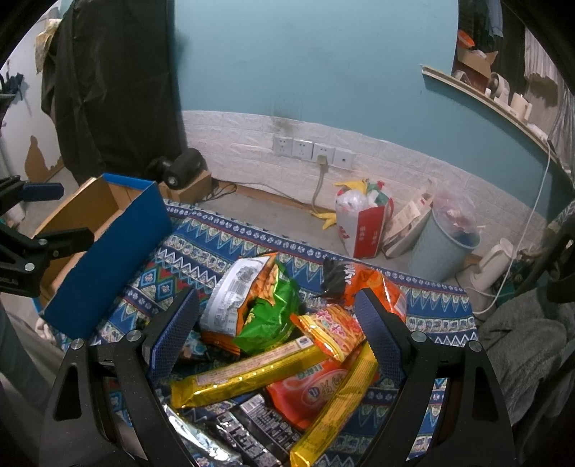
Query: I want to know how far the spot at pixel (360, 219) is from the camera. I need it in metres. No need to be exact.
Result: Looks like 0.69 m.
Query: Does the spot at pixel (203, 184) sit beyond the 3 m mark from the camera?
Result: no
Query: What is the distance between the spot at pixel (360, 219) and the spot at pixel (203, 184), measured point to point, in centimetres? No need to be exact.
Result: My estimate is 77 cm.
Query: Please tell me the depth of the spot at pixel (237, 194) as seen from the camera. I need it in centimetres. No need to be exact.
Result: I'd estimate 112 cm.
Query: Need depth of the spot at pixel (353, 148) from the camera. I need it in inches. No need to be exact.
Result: Around 30 in.
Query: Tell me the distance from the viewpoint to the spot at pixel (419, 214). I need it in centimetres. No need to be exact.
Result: About 70 cm from the camera.
